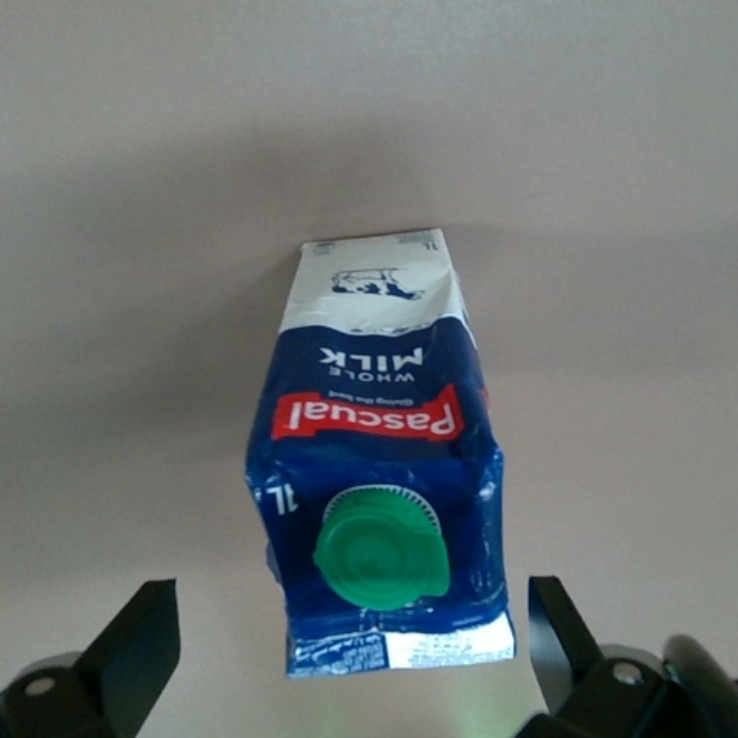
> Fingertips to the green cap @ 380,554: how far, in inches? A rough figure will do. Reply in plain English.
The separation between the fingertips and the green cap @ 380,554 measures 1 inch.
